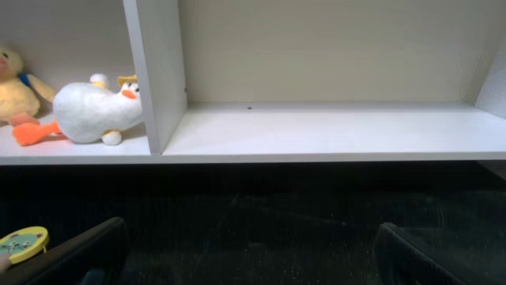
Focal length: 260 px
Poking the yellow duck so it moves away from the image's vertical centre line: left or right side? -> right
Going left to right through the image, is the white duck plush the first of the white duck plush and the yellow duck you would count? -> no
Which way should a virtual pan shift the view, right or left, so that the white duck plush drifts toward the centre? -> left
